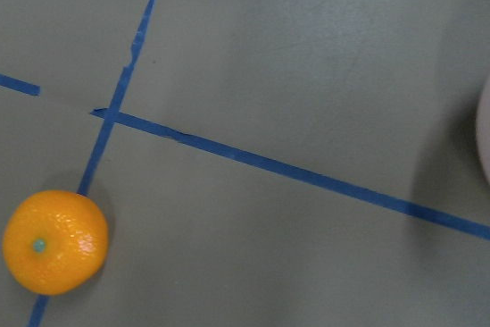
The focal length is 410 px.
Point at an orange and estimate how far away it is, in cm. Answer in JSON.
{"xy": [56, 234], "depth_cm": 29.3}
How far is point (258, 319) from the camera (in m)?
0.318
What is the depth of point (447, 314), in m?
0.304
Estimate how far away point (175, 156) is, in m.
0.349
